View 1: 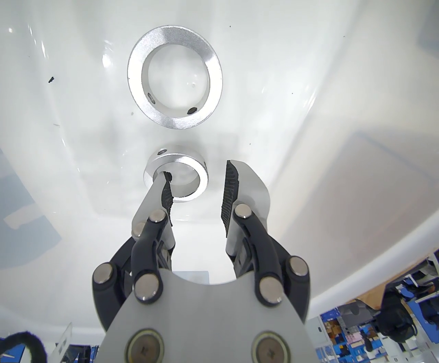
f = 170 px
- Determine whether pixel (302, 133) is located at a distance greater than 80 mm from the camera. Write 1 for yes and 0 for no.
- 1
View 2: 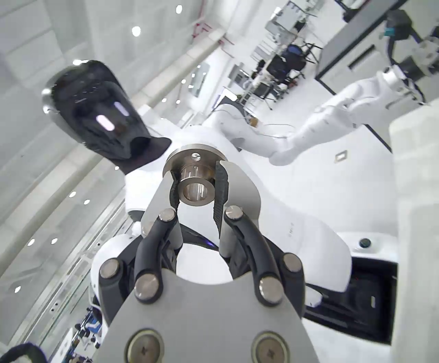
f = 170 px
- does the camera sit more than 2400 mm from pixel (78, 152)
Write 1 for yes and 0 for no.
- 1
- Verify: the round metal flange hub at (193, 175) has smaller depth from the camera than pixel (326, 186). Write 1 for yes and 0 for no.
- 1
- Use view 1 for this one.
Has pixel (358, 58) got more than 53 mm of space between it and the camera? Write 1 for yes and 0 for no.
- 1
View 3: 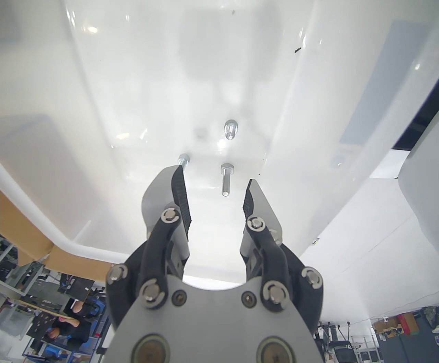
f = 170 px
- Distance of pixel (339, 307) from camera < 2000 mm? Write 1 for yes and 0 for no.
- 0
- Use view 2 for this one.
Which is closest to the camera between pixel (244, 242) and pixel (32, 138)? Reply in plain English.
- The closer one is pixel (244, 242).
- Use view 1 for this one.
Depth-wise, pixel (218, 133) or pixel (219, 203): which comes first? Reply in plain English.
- Pixel (218, 133) is closer to the camera.
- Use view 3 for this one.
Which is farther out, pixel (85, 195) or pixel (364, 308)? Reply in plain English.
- The more distant is pixel (364, 308).
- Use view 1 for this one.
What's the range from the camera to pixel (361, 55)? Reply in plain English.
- It's roughly 98 mm from the lens.
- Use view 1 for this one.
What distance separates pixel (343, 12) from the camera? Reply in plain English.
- The depth is 83 mm.
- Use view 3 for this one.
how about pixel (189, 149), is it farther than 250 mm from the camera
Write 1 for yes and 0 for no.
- 0
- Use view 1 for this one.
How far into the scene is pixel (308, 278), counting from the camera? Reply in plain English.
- It's roughly 67 mm from the lens.
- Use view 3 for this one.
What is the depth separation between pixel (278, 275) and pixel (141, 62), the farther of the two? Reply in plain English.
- 59 mm.
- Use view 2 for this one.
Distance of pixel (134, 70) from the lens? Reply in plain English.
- Maybe 3954 mm.
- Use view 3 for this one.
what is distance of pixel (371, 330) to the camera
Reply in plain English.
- Close to 3309 mm.
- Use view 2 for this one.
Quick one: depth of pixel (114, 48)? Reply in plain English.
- It's roughly 3176 mm from the lens.
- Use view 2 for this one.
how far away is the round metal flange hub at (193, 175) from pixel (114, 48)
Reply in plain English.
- Approximately 4469 mm.
